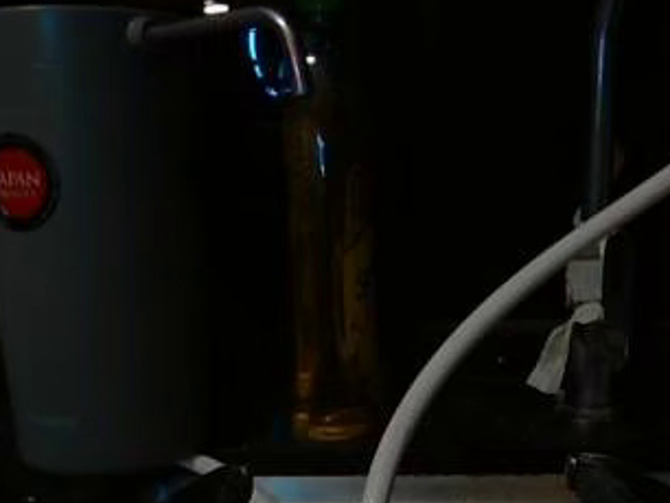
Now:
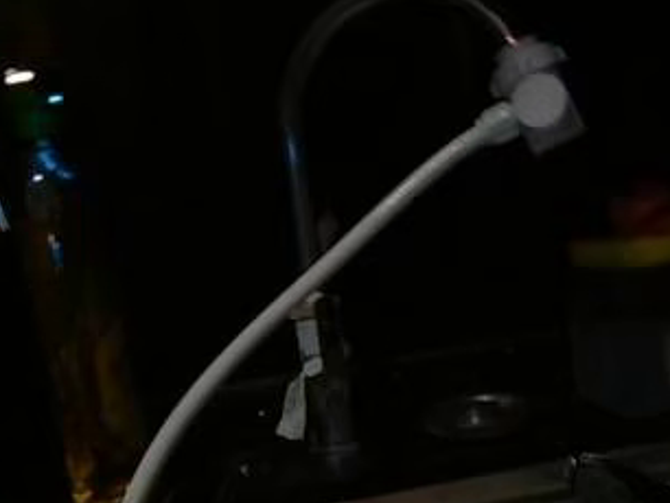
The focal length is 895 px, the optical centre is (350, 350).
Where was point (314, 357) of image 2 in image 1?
[588, 303]
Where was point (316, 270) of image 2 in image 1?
[629, 199]
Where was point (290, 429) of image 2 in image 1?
[544, 381]
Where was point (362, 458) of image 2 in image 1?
[616, 427]
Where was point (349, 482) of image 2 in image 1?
[601, 452]
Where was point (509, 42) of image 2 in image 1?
out of view
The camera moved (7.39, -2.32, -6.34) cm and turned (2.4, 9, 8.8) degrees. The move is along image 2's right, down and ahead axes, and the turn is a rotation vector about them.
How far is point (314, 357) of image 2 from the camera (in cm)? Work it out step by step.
Match in image 1: (588, 303)
Lens distortion: small
With the camera's turn undone = (588, 303) rotated by (-2.4, -9, -8.8) degrees = (436, 317)
Disparity in x = 436 − 314 = 122 px
Pixels from centre = 436 − 350 = 86 px
Depth = (focal length × move right − pixels from centre × move ahead) / disparity = (895 × 7.39 − 86 × (-6.34)) / 122 = (6614.05 − (-545.24)) / 122 = 7159.29 / 122 = 58.7 cm
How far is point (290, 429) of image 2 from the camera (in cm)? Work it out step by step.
Match in image 1: (544, 381)
Lens distortion: small
With the camera's turn undone = (544, 381) rotated by (-2.4, -9, -8.8) degrees = (406, 399)
Disparity in x = 406 − 290 = 116 px
Pixels from centre = 406 − 350 = 56 px
Depth = (focal length × move right − pixels from centre × move ahead) / disparity = (895 × 7.39 − 56 × (-6.34)) / 116 = (6614.05 − (-355.04)) / 116 = 6969.09 / 116 = 60.1 cm
